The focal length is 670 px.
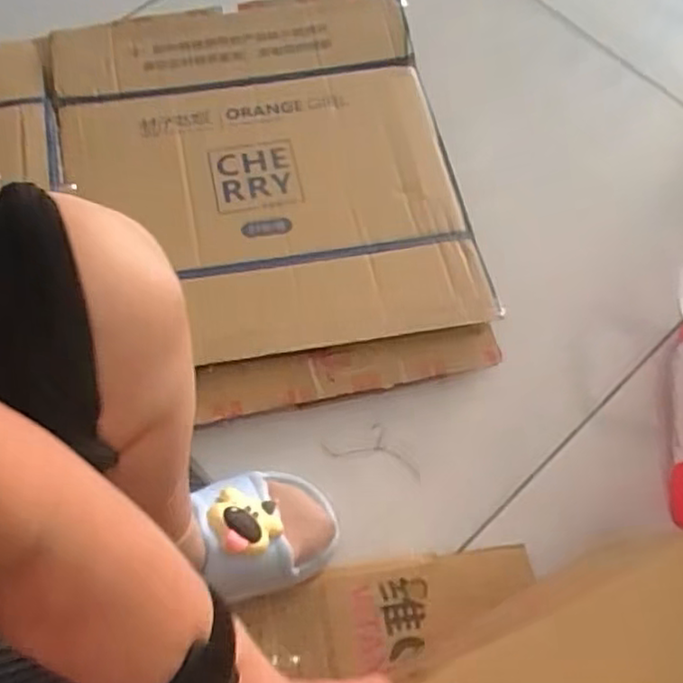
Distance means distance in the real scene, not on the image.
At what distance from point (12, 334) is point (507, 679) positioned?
392 millimetres

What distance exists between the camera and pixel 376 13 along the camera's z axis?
3.012 feet

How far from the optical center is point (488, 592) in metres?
0.66

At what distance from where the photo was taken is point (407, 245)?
78.1 cm

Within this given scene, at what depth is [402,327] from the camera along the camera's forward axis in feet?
2.40

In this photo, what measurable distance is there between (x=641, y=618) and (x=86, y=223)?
1.472ft

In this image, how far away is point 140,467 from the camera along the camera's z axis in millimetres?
383

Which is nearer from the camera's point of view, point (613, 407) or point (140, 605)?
point (140, 605)

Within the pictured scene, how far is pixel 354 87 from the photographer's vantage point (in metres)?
0.88

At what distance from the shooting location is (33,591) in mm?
260

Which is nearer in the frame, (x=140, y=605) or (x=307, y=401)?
(x=140, y=605)

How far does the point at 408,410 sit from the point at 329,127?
14.48 inches

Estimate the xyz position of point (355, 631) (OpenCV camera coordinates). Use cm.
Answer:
(1.2, 27.5, 63.7)

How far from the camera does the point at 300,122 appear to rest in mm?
848

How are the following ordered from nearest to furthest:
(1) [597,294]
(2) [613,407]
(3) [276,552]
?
(3) [276,552] → (2) [613,407] → (1) [597,294]

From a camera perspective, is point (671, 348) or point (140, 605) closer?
point (140, 605)

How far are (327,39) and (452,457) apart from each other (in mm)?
560

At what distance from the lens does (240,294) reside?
2.360ft

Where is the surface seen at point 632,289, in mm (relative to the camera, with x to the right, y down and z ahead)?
(344, -62, 844)

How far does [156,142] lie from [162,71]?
10.2cm

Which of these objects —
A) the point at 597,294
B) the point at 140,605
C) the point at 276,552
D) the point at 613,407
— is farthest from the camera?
the point at 597,294

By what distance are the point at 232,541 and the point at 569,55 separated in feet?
2.68

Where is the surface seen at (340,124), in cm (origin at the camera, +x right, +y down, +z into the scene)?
(-0.3, -27.0, 85.0)
